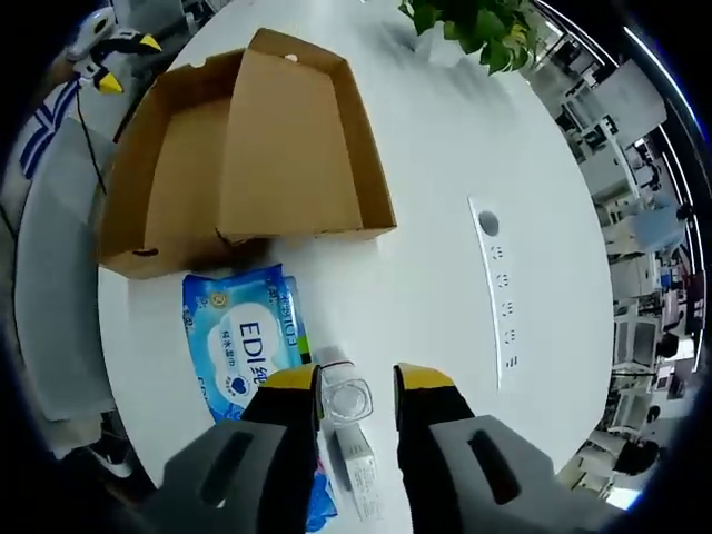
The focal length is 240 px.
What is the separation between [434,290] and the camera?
268mm

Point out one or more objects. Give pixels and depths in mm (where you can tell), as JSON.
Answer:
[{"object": "flush socket strip", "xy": [500, 289], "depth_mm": 288}, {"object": "box", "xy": [244, 145], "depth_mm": 177}, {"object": "small clear-capped bottle", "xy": [345, 398]}, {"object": "blue wipe pack", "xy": [244, 346], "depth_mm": 183}]

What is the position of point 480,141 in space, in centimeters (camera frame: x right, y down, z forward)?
(22.4, -22.1, 34.5)

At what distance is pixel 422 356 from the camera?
0.820ft

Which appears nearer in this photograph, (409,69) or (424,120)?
(424,120)

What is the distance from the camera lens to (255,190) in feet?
0.582

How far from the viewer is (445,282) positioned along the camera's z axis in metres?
0.274

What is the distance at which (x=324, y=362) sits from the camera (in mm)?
231

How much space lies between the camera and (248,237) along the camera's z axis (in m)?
0.162

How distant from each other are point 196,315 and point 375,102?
384 millimetres

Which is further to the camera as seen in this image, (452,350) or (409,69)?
(409,69)

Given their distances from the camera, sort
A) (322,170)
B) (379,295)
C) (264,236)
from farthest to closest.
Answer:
1. (379,295)
2. (322,170)
3. (264,236)

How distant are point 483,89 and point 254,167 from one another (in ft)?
1.920

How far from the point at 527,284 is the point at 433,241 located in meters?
0.189

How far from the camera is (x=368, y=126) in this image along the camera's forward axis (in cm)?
24.2

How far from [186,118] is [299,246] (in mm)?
306

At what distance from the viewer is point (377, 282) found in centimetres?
25.8

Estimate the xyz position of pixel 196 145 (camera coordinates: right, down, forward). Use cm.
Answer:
(-23.0, -16.9, 24.6)
